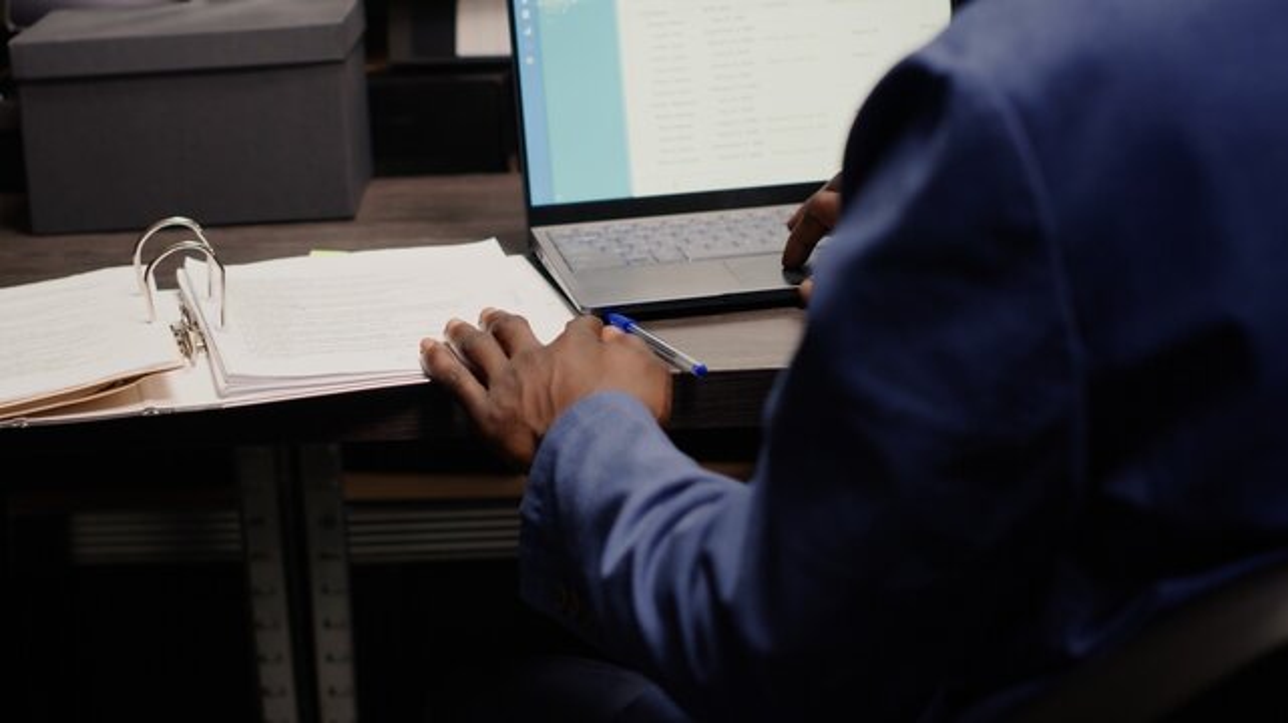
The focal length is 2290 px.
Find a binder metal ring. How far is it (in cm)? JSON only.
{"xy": [209, 276], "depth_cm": 142.8}
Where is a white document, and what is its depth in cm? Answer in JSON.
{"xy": [356, 312], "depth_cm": 137.0}
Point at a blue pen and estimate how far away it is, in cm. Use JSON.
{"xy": [658, 344], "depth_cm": 134.2}
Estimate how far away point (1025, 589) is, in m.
0.981
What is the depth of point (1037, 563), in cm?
96.7
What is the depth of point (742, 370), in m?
1.319
